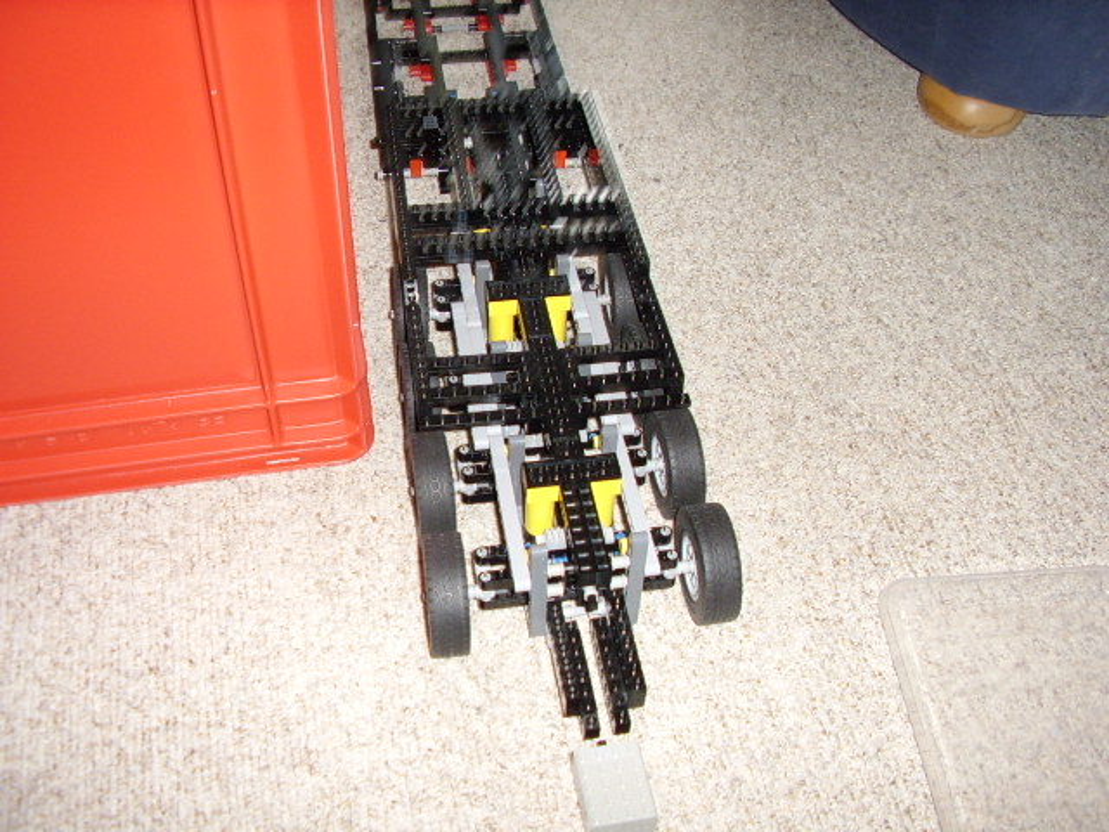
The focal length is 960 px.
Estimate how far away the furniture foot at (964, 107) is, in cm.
91.0
